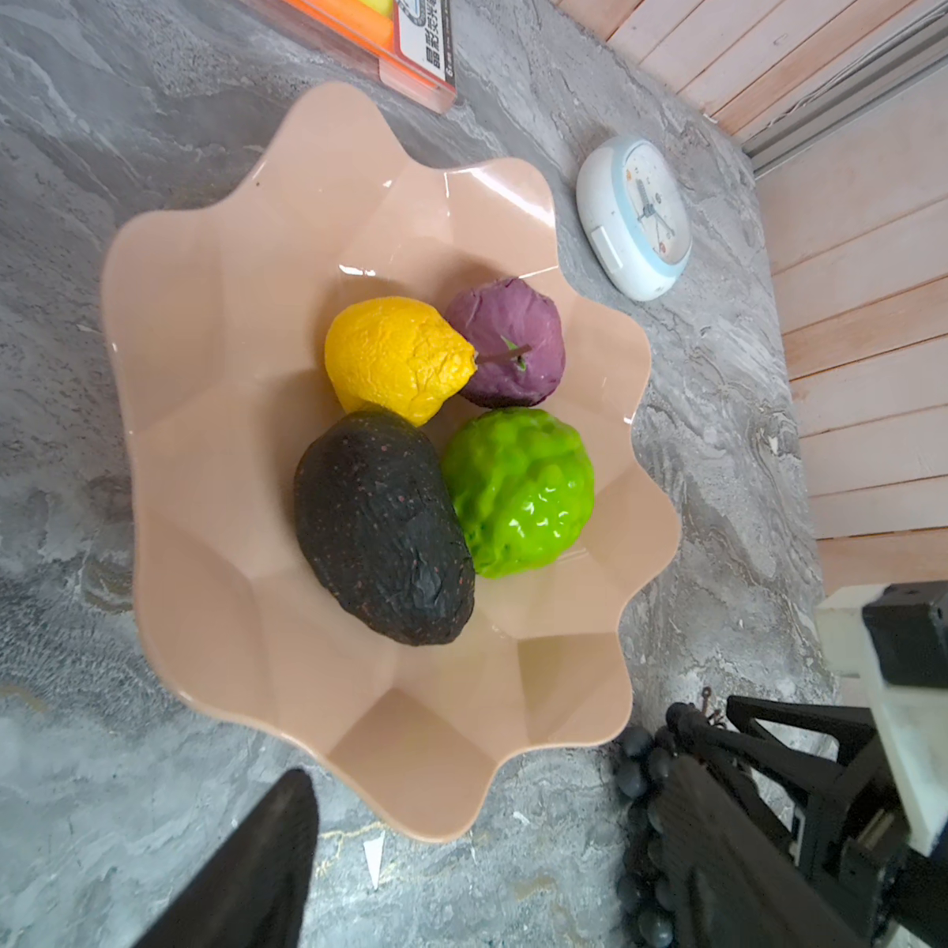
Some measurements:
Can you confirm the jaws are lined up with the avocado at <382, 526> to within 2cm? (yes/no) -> No
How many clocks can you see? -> There is one clock.
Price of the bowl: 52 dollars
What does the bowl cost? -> 52 dollars
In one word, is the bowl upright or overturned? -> Upright
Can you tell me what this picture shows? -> A wavy-edged pinkish-beige bowl holding what look like toy fruits sits on a grey marbled surface, with a small clock and a robot gripper nearby.
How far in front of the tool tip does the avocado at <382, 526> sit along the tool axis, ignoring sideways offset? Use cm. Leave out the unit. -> 9.5
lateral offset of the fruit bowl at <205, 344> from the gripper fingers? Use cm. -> 8.9 left
